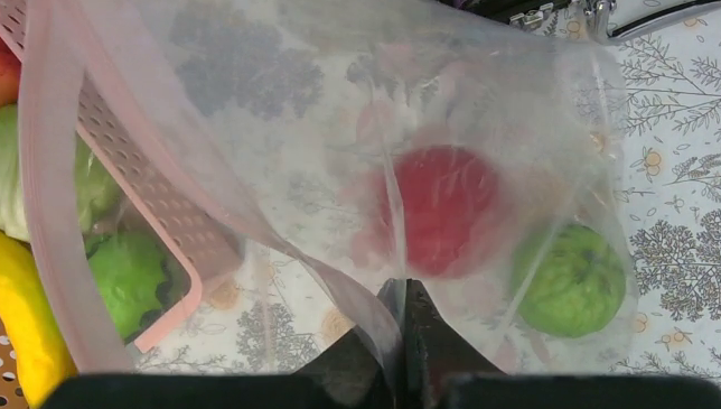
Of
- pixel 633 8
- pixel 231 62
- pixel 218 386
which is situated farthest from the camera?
pixel 231 62

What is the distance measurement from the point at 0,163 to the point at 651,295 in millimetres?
448

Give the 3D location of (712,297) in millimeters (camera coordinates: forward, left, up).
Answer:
(320, -253, -66)

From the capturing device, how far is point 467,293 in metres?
0.343

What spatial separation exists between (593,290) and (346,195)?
186 mm

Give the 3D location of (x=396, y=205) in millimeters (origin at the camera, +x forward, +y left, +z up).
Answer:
(347, -27, -1)

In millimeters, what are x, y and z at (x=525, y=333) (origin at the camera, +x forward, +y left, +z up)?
(337, -120, -93)

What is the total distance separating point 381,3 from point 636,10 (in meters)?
0.179

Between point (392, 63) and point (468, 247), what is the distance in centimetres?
14.2

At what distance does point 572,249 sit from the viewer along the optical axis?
0.318 m

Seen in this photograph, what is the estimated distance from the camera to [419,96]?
13.58 inches

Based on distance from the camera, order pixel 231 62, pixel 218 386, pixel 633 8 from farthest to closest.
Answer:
pixel 231 62, pixel 633 8, pixel 218 386

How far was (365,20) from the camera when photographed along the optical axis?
357 mm

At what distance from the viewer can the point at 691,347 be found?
324 millimetres

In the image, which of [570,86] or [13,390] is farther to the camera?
[13,390]

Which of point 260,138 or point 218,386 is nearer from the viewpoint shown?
point 218,386

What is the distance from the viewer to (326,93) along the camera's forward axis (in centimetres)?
36.6

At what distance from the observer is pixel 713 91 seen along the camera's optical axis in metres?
0.316

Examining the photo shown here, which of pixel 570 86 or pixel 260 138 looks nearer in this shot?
pixel 570 86

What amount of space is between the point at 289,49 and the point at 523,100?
175 millimetres

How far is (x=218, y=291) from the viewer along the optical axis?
1.304 ft

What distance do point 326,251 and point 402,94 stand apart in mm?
127

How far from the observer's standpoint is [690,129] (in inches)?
12.61
